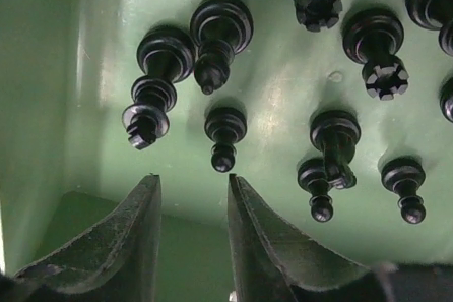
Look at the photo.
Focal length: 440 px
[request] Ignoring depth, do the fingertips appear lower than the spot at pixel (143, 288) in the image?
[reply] No.
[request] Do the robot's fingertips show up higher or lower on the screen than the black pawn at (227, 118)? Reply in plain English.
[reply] The robot's fingertips are lower in the camera image.
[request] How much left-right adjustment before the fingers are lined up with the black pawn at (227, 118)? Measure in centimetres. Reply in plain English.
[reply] Centering the tool tip on the black pawn at (227, 118) calls for a sideways translation of 1.2 cm to the right.
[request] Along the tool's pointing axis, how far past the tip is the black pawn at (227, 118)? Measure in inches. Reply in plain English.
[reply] Along the tool axis, the black pawn at (227, 118) sits beyond the tool tip by 0.9 in.
